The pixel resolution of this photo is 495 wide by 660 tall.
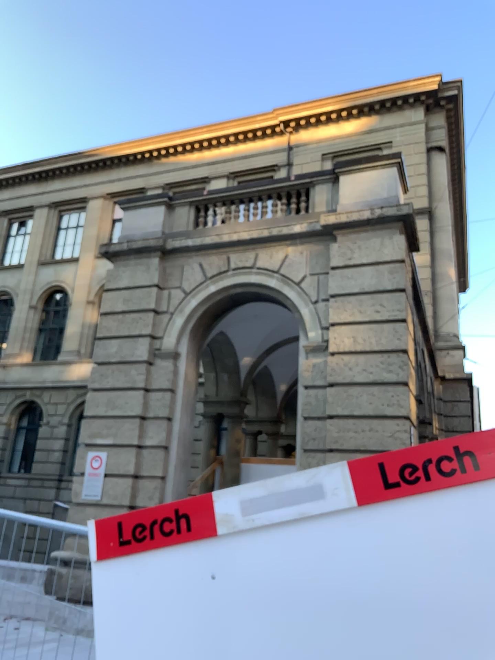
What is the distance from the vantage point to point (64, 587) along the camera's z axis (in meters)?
2.41

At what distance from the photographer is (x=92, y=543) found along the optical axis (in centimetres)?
207

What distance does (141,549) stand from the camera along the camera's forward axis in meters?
2.00

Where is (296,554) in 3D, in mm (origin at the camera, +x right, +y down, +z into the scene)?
(167, 771, 1849)

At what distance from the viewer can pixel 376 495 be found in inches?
71.2

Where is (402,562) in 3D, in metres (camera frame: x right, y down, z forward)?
(0.49, 0.75, 1.73)

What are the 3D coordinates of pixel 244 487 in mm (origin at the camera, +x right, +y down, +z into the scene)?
(-6, 584, 1972)

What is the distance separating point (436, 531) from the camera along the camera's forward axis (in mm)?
1722

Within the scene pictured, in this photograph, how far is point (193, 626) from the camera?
188 centimetres

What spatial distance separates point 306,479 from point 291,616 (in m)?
0.43

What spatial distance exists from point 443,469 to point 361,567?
1.34ft

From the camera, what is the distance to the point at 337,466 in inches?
74.1

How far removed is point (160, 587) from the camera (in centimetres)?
196

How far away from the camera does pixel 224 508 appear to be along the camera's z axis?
6.44 ft
